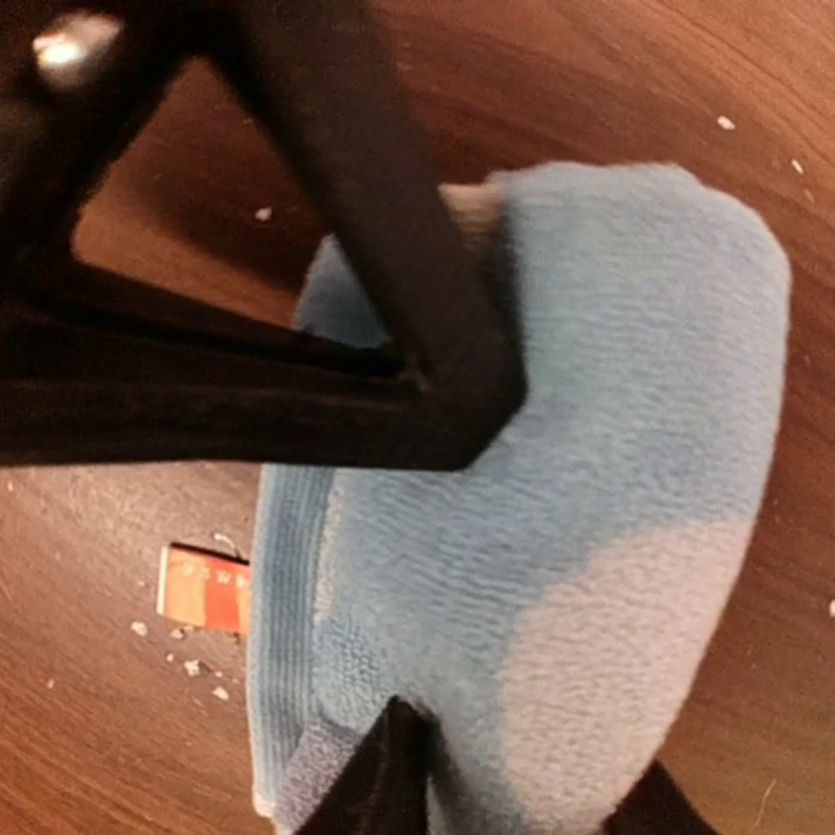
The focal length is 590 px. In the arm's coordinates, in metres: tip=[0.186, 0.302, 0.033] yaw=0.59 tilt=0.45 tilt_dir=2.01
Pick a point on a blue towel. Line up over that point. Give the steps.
Blue towel: at (536, 592)
Going straight down, the gripper lands at: (501, 730)
Error right in the picture ~ 0.003 m
Error up in the picture ~ 0.032 m
Picture right, in the arm's axes = (cos(yaw), sin(yaw)) = (cos(0.59), sin(0.59)) = (0.831, 0.556)
Picture up, in the arm's axes = (-sin(yaw), cos(yaw)) = (-0.556, 0.831)
Move = error right * picture right + error up * picture up = 0.003 * (0.831, 0.556) + 0.032 * (-0.556, 0.831) = (-0.015, 0.028) m
Target = tip + move = (0.186, 0.302) + (-0.015, 0.028) = (0.171, 0.330) m
Length of the move = sqrt((-0.015)**2 + 0.028**2) = 0.032 m
Lined up to begin with (within 0.02 m)? 0.032 >= 0.02, so no
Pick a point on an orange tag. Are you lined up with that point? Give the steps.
Orange tag: at (202, 583)
Going straight down, the gripper lands at: (501, 730)
Error right in the picture ~ -0.062 m
Error up in the picture ~ 0.020 m
Picture right, in the arm's axes = (cos(yaw), sin(yaw)) = (cos(0.59), sin(0.59)) = (0.831, 0.556)
Picture up, in the arm's axes = (-sin(yaw), cos(yaw)) = (-0.556, 0.831)
Move = error right * picture right + error up * picture up = -0.062 * (0.831, 0.556) + 0.020 * (-0.556, 0.831) = (-0.063, -0.018) m
Target = tip + move = (0.186, 0.302) + (-0.063, -0.018) = (0.123, 0.284) m
Length of the move = sqrt((-0.063)**2 + (-0.018)**2) = 0.066 m
Lined up (within 0.02 m)? 0.066 >= 0.02, so no
